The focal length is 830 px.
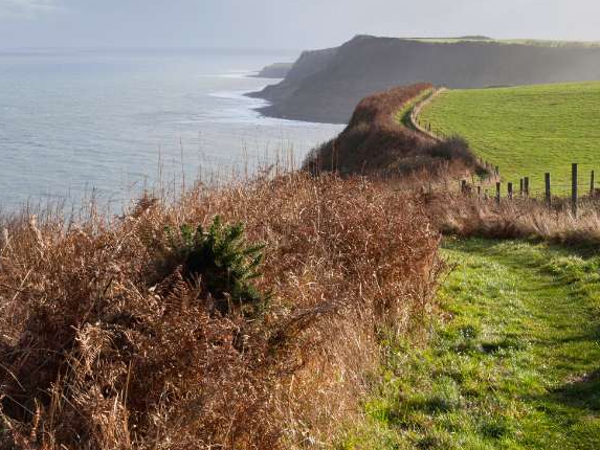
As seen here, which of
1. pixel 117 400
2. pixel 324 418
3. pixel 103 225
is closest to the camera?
pixel 117 400

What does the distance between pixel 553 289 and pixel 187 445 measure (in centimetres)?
932

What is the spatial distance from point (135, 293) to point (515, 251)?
13354mm

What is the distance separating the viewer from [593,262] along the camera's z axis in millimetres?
14308

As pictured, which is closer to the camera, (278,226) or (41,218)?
(278,226)

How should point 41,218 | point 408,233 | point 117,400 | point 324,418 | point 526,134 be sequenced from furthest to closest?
1. point 526,134
2. point 41,218
3. point 408,233
4. point 324,418
5. point 117,400

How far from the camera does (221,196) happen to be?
1059 cm

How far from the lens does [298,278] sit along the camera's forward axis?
25.5ft

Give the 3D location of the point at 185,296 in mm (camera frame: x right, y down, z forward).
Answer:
(-768, 482, 5665)

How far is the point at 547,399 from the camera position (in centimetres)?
798

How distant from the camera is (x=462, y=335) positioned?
9962 millimetres

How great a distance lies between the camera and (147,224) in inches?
316

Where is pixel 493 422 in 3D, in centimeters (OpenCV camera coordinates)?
(172, 174, 739)

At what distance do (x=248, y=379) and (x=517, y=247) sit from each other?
1356cm

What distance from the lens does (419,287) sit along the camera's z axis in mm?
10405

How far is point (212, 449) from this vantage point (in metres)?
5.40

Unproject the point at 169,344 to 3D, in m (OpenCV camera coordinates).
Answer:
(-0.84, 0.77, 5.44)

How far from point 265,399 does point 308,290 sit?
194cm

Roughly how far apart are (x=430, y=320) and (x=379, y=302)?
893 mm

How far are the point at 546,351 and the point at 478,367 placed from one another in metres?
1.20

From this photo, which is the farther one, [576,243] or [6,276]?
[576,243]

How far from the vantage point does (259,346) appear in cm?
621
